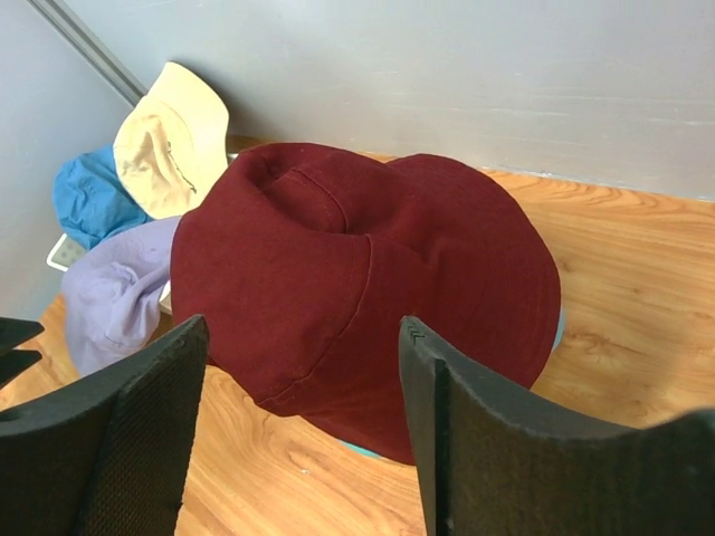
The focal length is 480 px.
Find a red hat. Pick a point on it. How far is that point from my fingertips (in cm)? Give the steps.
Where the fingertips would meet: pixel (304, 328), depth ≈ 14.9 cm
Red hat: pixel (333, 242), depth ≈ 21.4 cm
Ahead = object depth - fingertip depth = 21.4 - 14.9 = 6.5 cm
Right of the fingertips ≈ 1.0 cm
Down from the fingertips ≈ -2.9 cm
Distance = √(ahead² + right² + down²) = √(6.5² + 1.0² + (-2.9)²) = 7.2 cm
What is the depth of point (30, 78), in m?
0.720
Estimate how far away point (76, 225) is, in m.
0.689
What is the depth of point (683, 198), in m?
0.394
